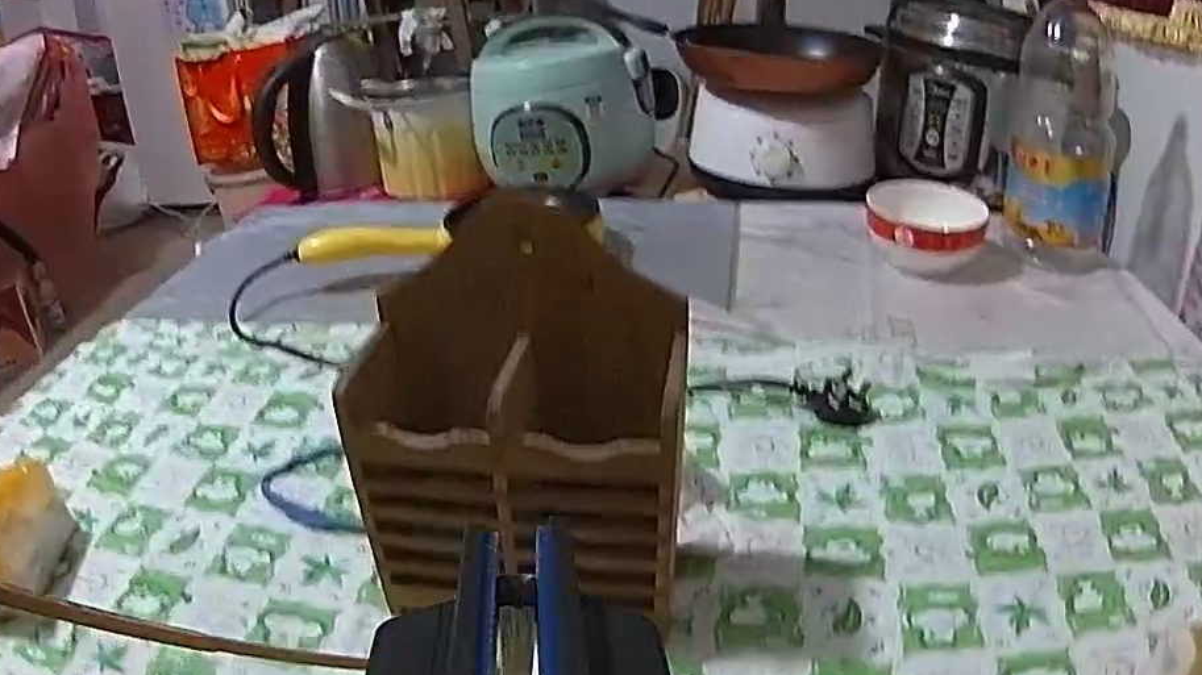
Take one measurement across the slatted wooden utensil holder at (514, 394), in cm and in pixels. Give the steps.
Actual span ≈ 14.6 cm
Opposite edges: (334, 395), (684, 415)
Span in the image = √((684 - 334)² + (415 - 395)²) = 351 px
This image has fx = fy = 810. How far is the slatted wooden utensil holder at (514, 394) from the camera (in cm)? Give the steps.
Depth = focal length · actual span / span in the image = 810 · 14.6 / 351 = 33.7 cm
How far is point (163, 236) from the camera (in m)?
2.481
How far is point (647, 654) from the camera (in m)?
0.091
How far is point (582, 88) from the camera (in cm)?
87.0
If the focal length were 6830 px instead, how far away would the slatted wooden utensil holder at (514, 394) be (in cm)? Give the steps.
Depth = focal length · actual span / span in the image = 6830 · 14.6 / 351 = 284.1 cm
